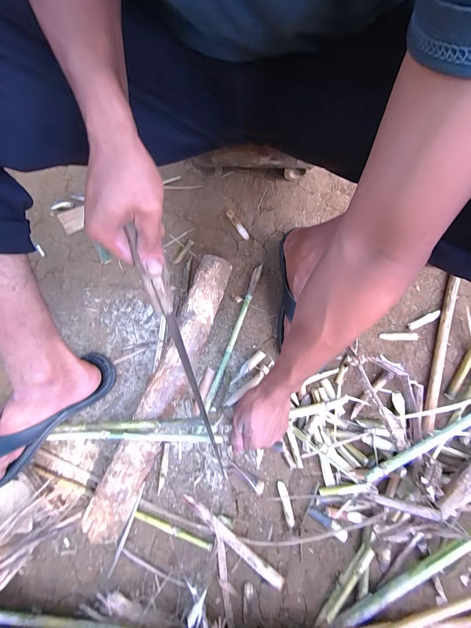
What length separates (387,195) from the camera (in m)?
0.19

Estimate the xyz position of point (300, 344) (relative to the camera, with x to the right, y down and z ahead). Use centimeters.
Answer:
(7.8, 3.7, 33.2)

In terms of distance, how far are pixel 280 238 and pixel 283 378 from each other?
0.33 metres

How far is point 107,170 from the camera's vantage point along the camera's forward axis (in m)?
0.23

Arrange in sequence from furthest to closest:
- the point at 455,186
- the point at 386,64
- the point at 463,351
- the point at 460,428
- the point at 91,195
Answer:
the point at 463,351, the point at 460,428, the point at 386,64, the point at 91,195, the point at 455,186

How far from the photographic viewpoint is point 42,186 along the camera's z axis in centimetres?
63.8

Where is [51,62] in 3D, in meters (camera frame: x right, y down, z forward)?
(-0.198, -0.272, 0.299)

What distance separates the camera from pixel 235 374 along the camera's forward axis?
52.4 cm

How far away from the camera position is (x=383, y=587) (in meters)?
0.44

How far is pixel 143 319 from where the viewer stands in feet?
1.82

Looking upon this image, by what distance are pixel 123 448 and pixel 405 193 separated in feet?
1.63

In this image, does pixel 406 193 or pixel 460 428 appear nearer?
pixel 406 193

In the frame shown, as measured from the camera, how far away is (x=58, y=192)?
64.1 cm

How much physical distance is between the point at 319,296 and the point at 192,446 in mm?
372

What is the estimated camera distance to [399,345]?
0.54 metres

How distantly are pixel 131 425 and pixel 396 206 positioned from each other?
46.0 cm

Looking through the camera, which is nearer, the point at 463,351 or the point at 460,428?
the point at 460,428

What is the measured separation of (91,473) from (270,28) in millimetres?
655

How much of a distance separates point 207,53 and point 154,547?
727 mm

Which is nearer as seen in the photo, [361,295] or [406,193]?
[406,193]

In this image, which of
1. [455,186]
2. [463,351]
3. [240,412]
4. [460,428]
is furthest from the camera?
[463,351]

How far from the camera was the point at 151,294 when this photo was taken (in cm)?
28.7

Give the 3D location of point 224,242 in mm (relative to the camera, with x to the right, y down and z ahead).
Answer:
(-23, -153, 589)
